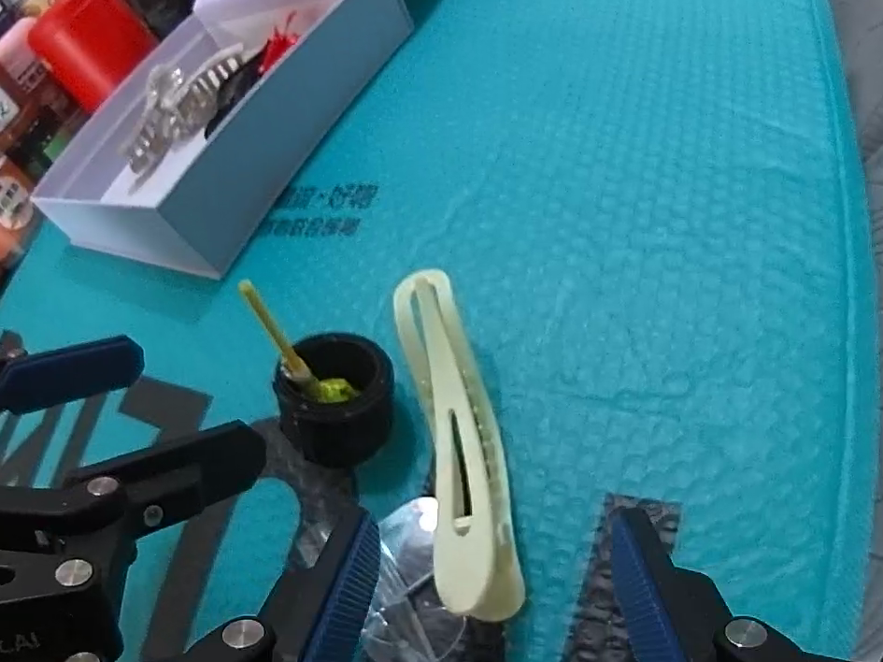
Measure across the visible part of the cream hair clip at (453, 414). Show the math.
Physical span ~ 11.2 cm
Edge pixels: (431, 269), (486, 622)
Span in the image = sqrt((486 - 431)**2 + (622 - 269)**2) = 357 px
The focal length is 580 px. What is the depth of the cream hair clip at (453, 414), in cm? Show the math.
Depth = focal length * physical span / span in the image = 580 * 11.2 / 357 = 18.2 cm
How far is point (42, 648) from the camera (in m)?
0.068
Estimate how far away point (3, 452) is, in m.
0.277
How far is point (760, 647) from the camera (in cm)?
7.2
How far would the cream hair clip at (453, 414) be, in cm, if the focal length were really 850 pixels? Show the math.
Depth = focal length * physical span / span in the image = 850 * 11.2 / 357 = 26.7 cm
